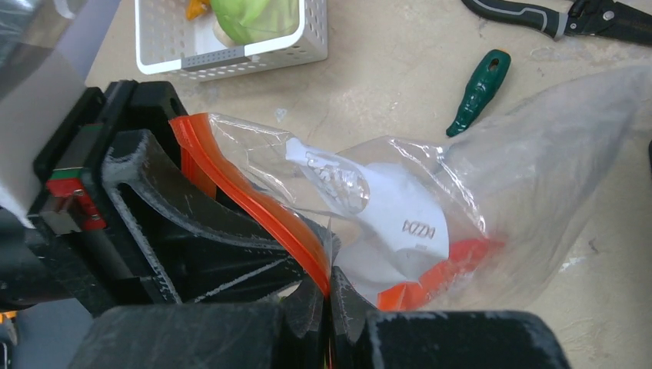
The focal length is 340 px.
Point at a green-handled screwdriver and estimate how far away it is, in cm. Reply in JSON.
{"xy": [490, 73], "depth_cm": 29.7}
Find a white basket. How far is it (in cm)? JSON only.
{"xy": [180, 49], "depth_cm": 42.1}
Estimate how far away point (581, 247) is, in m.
0.294
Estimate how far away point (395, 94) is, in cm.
35.2
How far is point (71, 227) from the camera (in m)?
0.093
